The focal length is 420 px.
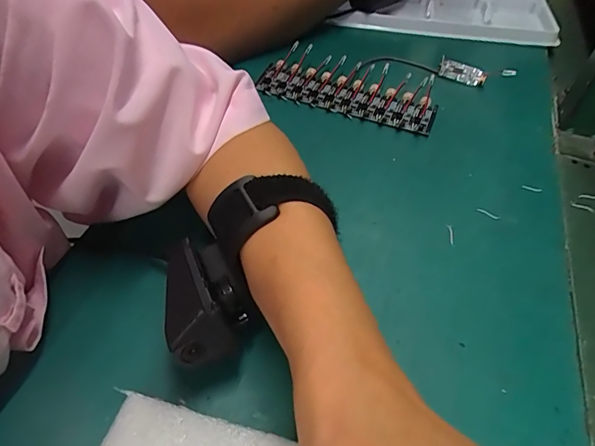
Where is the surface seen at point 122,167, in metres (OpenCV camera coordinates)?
(-0.085, -0.027, 0.207)

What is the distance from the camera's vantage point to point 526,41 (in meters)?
0.464

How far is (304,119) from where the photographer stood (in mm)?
386

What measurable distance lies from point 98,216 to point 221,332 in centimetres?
14.4

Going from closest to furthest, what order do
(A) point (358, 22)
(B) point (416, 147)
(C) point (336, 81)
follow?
(B) point (416, 147) < (C) point (336, 81) < (A) point (358, 22)

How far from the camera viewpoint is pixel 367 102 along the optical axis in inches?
15.12

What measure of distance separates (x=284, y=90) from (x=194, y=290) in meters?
0.247

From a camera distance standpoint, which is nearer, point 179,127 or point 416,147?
point 179,127

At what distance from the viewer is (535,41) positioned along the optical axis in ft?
1.510

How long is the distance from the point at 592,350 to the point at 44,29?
0.319m

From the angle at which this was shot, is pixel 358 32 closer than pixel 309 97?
No

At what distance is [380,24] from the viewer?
49.1cm

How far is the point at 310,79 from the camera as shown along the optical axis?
40.0cm

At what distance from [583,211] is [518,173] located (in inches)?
2.08

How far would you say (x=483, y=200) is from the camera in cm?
30.3

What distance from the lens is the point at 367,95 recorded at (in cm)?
38.7

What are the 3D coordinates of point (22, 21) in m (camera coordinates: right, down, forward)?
(-0.111, -0.082, 0.171)

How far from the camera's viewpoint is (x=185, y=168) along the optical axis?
0.726 feet

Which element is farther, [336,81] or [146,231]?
[336,81]

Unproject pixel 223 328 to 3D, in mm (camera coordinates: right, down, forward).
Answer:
(-33, 47, 189)

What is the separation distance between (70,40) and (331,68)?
0.898 feet

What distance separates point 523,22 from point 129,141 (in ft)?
1.904

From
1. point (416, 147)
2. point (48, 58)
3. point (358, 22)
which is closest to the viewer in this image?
point (48, 58)
